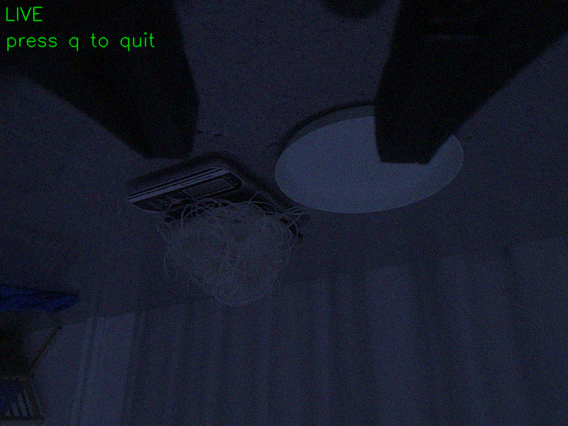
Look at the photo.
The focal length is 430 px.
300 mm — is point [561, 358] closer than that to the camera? no
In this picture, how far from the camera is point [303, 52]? approximately 321 mm
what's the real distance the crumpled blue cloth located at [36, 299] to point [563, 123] approximately 999 mm
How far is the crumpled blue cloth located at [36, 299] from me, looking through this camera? approximately 957 mm
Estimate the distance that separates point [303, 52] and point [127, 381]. approximately 1032 mm
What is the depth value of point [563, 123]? approximately 405 mm
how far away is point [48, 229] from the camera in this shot approximately 629 mm
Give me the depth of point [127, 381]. approximately 1118 mm
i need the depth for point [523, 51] approximately 73 mm
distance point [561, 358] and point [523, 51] approximately 684 mm
